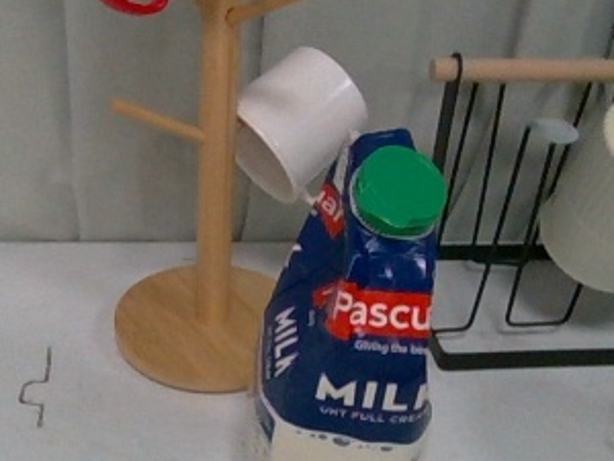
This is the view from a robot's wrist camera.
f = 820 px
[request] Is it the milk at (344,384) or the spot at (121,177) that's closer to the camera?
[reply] The milk at (344,384)
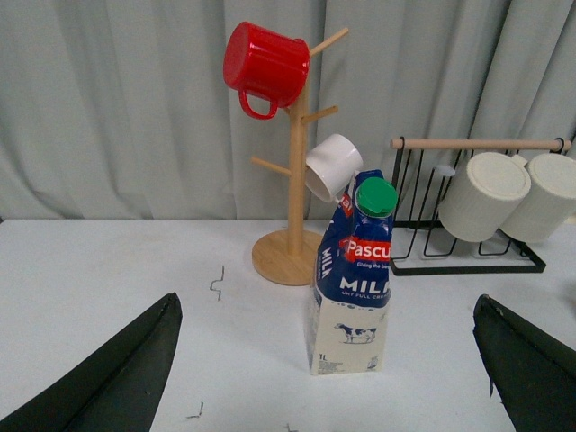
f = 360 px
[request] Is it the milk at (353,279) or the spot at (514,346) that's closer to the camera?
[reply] The spot at (514,346)
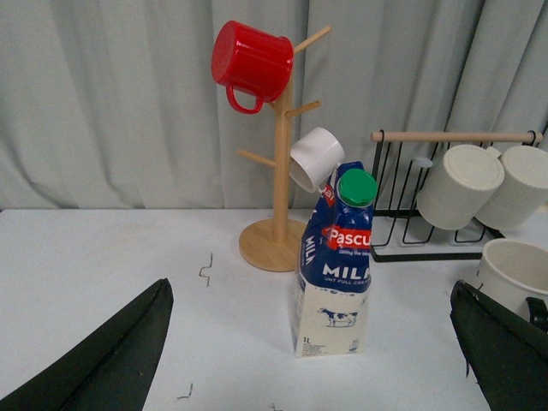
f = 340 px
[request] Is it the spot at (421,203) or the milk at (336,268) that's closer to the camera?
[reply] The milk at (336,268)
